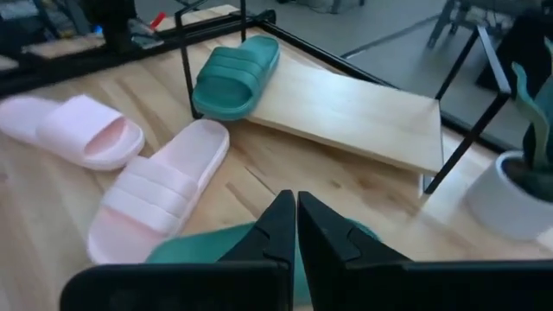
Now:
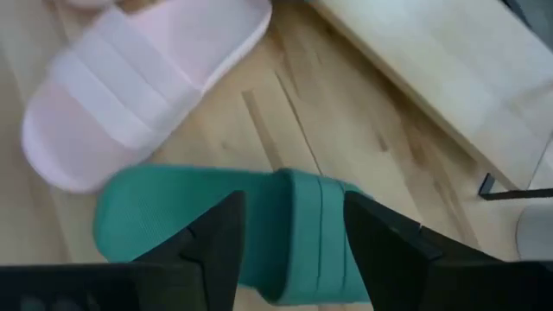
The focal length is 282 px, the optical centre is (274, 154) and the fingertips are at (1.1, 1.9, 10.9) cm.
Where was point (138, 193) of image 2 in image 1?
[172, 256]
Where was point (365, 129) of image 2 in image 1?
[319, 179]
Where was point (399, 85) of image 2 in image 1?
[327, 143]
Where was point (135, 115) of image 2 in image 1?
[160, 208]
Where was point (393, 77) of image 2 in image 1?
[319, 139]
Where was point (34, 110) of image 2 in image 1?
[94, 230]
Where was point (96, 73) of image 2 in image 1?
[131, 192]
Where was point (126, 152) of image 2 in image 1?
[159, 235]
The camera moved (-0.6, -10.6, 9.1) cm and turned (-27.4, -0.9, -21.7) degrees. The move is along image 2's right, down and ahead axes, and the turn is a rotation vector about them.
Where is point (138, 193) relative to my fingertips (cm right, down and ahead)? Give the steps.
In image 1: (172, 256)
Lens distortion: small
Corrected for the turn = (172, 256) rotated by (27.4, 0.9, 21.7) degrees = (175, 77)
Disparity in y = 77 - 193 = -116 px
Pixels from centre = 77 - 154 = -77 px
Depth = (focal length * move down - pixels from centre * move ahead) / disparity = (282 * (-10.6) - (-77) * 9.1) / (-116) = (-2989.2 - (-700.7)) / (-116) = -2288.5 / (-116) = 19.7 cm
Right of the camera = (x - centre x) * depth / focal length = (138 - 274) * 19.7 / 282 = -9.5 cm
Down from the camera = (y - centre y) * depth / focal length = (193 - 154) * 19.7 / 282 = 2.7 cm
From the fingertips = (right, down, depth) - fingertips = (-9.5, 2.7, 19.7) - (1.1, 1.9, 10.9) = (-10.6, 0.8, 8.8) cm
Between the fingers? no
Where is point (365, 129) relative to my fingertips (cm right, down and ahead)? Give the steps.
In image 1: (319, 179)
Lens distortion: small
Corrected for the turn = (319, 179) rotated by (27.4, 0.9, 21.7) degrees = (340, 59)
Disparity in y = 59 - 129 = -70 px
Pixels from centre = 59 - 154 = -95 px
Depth = (focal length * move down - pixels from centre * move ahead) / disparity = (282 * (-10.6) - (-95) * 9.1) / (-70) = (-2989.2 - (-864.5)) / (-70) = -2124.7 / (-70) = 30.4 cm
Right of the camera = (x - centre x) * depth / focal length = (365 - 274) * 30.4 / 282 = 9.8 cm
Down from the camera = (y - centre y) * depth / focal length = (129 - 154) * 30.4 / 282 = -2.7 cm
From the fingertips = (right, down, depth) - fingertips = (9.8, -2.7, 30.4) - (1.1, 1.9, 10.9) = (8.7, -4.6, 19.5) cm
Between the fingers? no
